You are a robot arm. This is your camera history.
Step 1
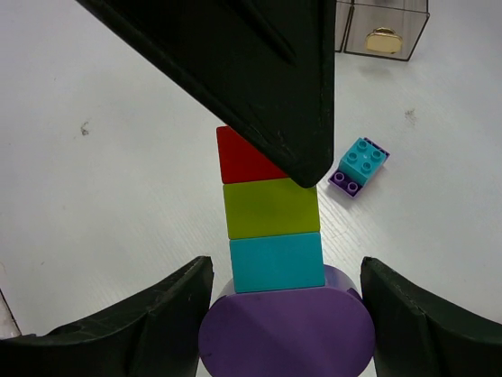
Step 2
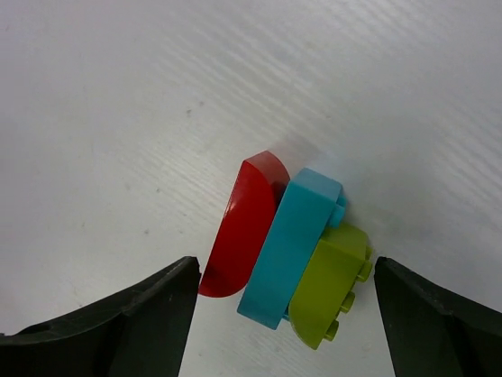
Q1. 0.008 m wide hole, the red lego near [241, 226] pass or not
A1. nope

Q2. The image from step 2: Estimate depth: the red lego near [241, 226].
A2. The depth of the red lego near [241, 226] is 0.139 m.

